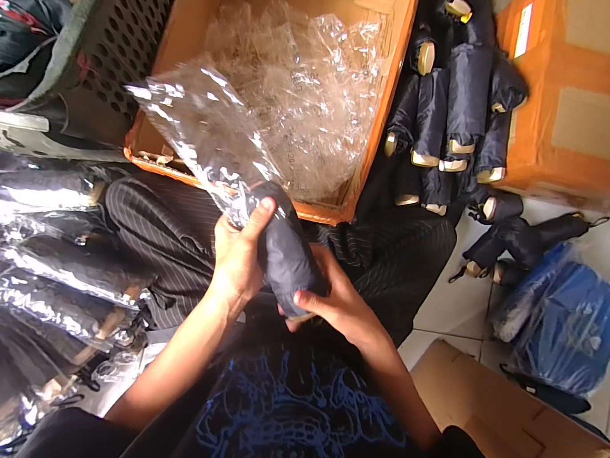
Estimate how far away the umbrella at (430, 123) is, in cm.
49.4
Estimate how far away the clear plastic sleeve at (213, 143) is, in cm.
30.1
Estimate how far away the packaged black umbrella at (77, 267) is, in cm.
41.7
